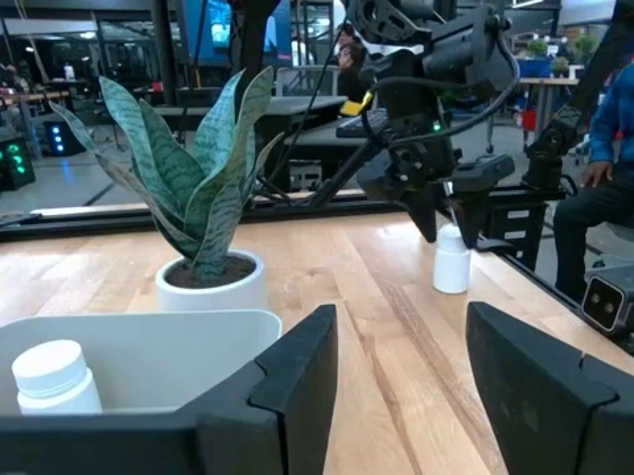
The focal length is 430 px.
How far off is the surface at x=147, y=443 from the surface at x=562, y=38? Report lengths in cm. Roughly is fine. 475 centimetres.
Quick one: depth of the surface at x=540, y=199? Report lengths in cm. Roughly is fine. 80 centimetres.
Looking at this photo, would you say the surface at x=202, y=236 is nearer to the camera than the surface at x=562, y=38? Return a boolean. True
